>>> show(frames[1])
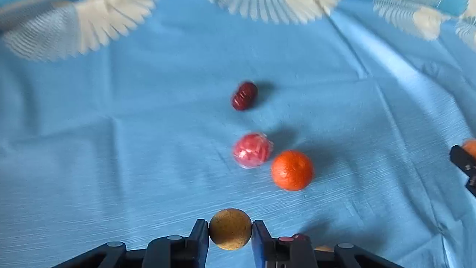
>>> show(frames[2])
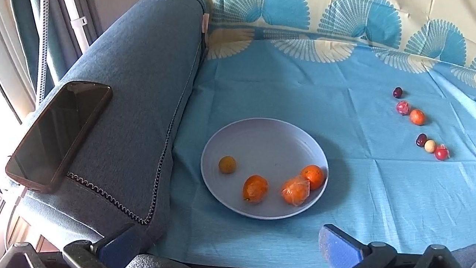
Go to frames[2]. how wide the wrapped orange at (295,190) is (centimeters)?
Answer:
approx. 4 cm
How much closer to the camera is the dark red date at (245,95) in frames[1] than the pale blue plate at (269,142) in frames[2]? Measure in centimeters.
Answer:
21 cm
